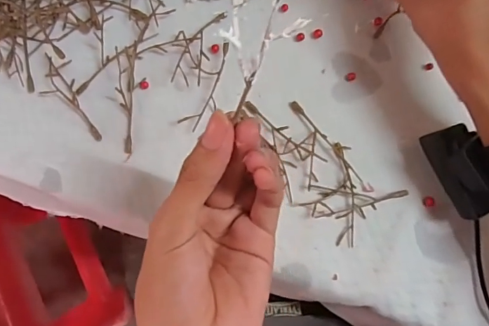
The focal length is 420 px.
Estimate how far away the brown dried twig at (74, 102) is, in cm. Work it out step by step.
Edges: (44, 54), (101, 137)
Real size ≈ 8.2 cm
Size in the image = sqrt((101 - 44)^2 + (137 - 54)^2) = 101 px
Distance from the camera = focal length * real size / size in the image = 420 * 8.2 / 101 = 34.1 cm
